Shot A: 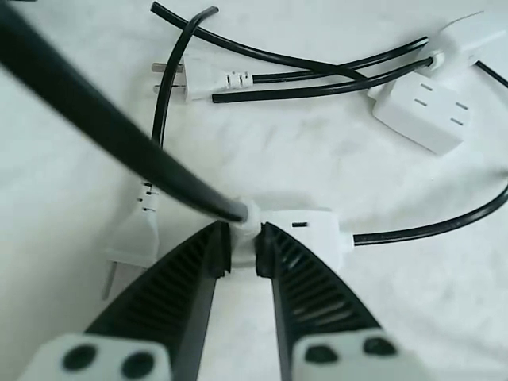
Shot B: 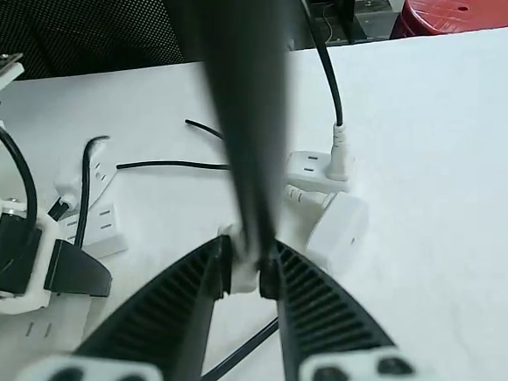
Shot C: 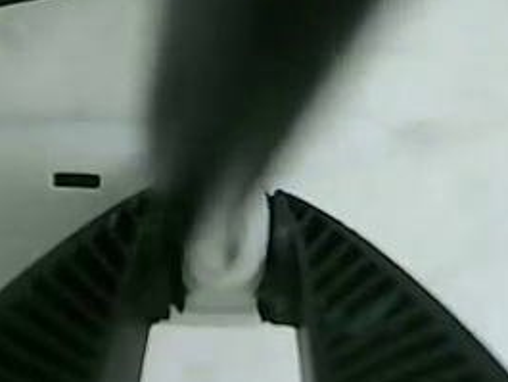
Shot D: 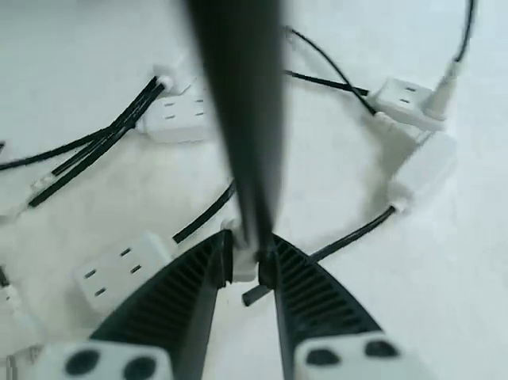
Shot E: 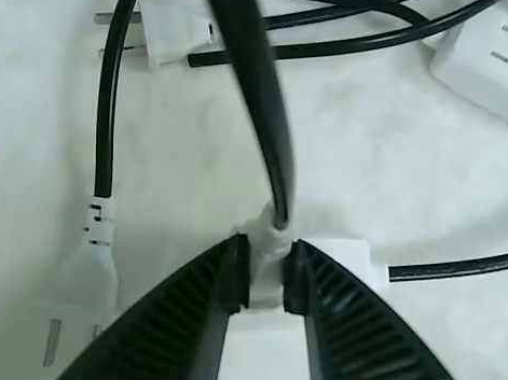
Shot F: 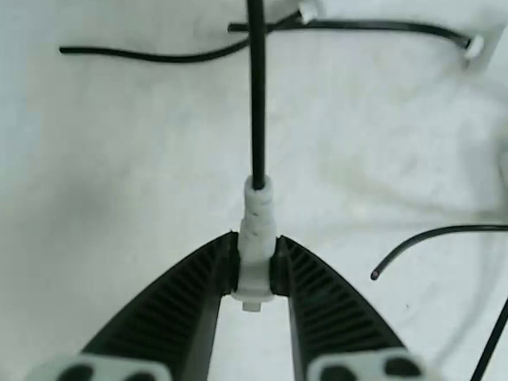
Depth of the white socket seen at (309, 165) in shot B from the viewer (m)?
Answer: The camera is 0.276 meters from the white socket seen at (309, 165) in shot B.
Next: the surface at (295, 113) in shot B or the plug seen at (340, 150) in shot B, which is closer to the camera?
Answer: Should be the plug seen at (340, 150) in shot B.
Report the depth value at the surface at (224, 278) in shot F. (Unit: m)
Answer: Its depth is about 0.121 meters.
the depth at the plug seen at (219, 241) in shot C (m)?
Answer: Around 0.127 meters.
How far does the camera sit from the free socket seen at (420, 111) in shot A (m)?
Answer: Estimated at 0.194 meters.
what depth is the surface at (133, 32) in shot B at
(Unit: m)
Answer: Somewhere near 0.495 meters.
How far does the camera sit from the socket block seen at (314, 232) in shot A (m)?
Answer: I'd say 0.161 meters.
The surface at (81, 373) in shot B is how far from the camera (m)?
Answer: Close to 0.073 meters.
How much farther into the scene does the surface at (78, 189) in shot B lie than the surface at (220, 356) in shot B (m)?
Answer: by 0.062 meters
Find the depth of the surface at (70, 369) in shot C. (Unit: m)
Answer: It's 0.095 meters away.
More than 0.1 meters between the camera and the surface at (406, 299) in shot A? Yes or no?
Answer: Yes.
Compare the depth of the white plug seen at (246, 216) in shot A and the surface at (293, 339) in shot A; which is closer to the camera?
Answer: The surface at (293, 339) in shot A is nearer the lens.
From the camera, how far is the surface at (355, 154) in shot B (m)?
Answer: 0.300 meters or so.
